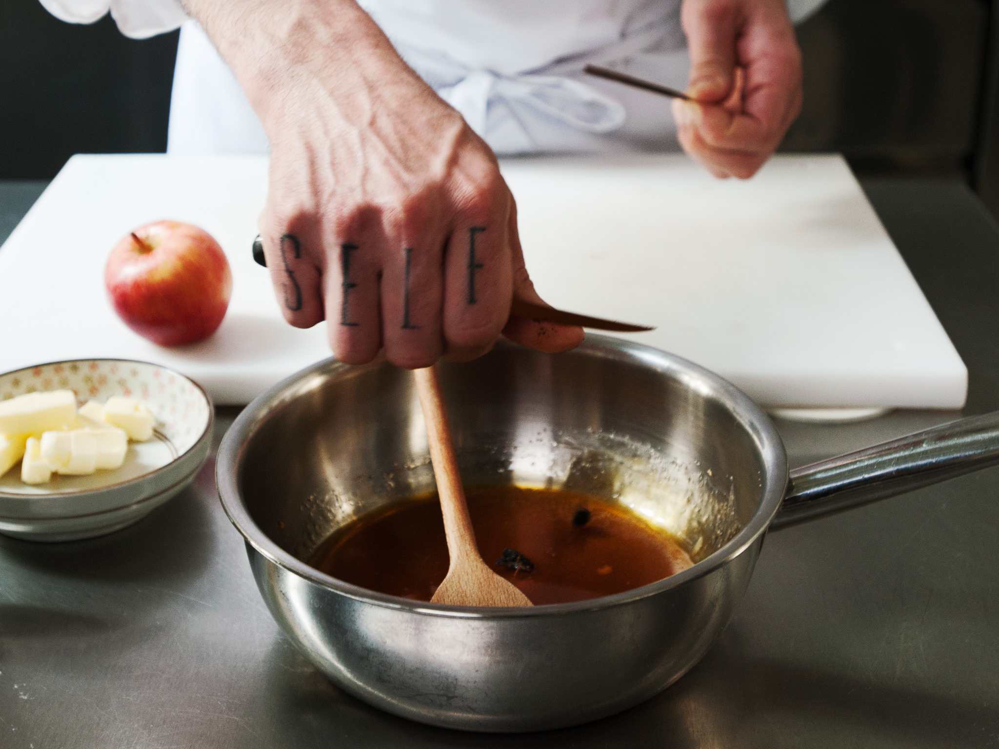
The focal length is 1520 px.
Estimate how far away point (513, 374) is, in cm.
72.0
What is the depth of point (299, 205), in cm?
60.4
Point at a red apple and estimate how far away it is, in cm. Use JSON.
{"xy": [169, 283], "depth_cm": 79.3}
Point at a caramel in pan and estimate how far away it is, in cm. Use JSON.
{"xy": [507, 543], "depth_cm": 66.4}
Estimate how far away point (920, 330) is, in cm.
83.7
